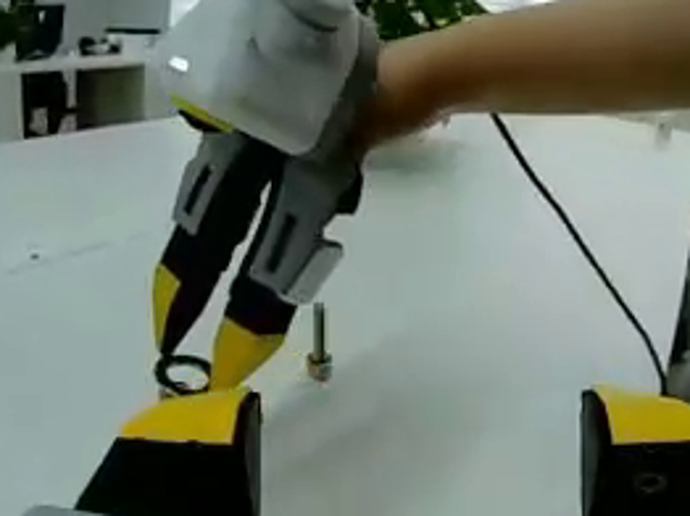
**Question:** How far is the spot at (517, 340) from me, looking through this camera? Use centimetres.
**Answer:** Looks like 47.1 cm.

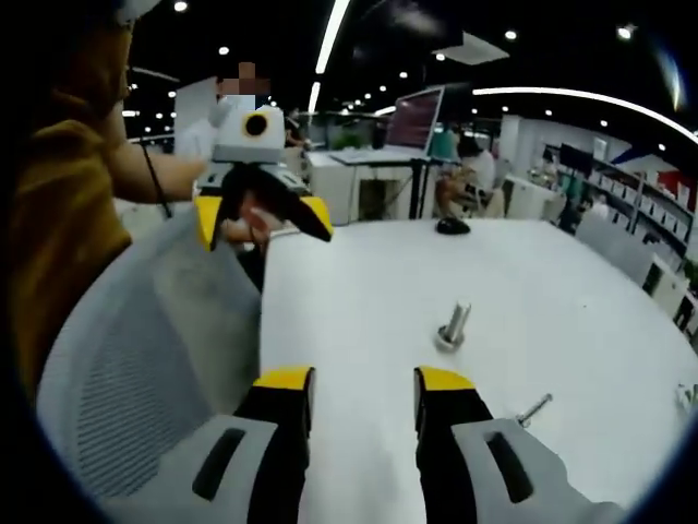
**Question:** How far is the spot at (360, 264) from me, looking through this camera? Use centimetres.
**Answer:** Looks like 42.6 cm.

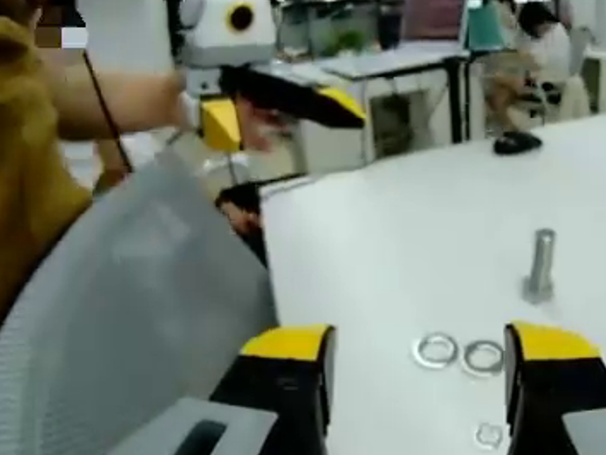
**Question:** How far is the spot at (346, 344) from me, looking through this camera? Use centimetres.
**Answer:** Looks like 27.0 cm.

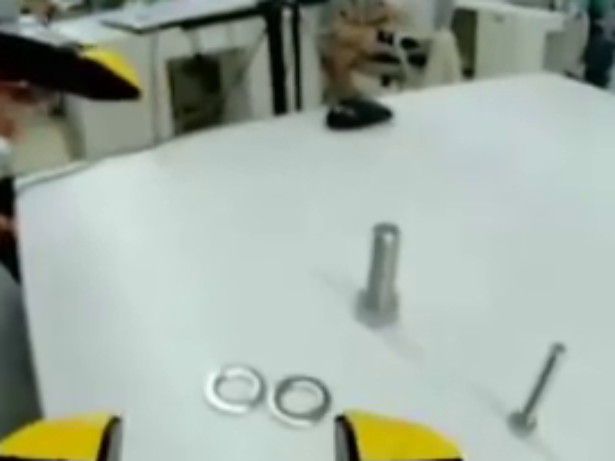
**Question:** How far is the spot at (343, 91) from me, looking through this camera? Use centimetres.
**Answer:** Looks like 244.2 cm.

